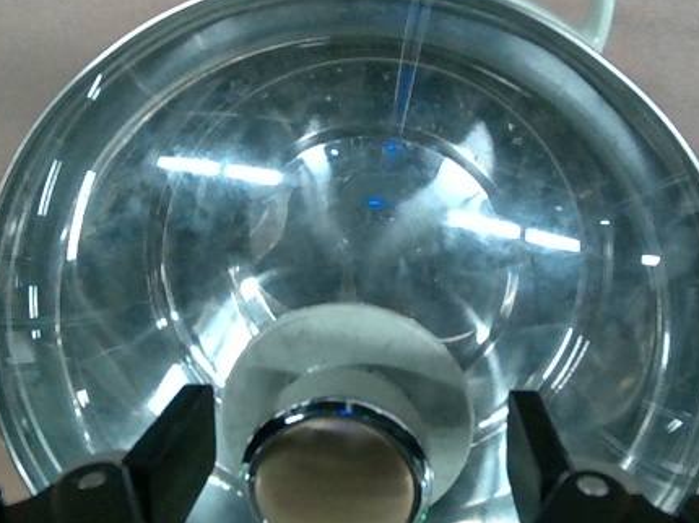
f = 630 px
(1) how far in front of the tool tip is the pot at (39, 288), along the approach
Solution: 1.6in
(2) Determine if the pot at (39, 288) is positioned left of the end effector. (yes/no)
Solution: yes
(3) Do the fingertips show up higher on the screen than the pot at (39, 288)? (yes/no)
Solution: no
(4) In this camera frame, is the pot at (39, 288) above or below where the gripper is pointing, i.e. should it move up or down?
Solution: up
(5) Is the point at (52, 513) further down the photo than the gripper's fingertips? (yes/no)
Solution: yes
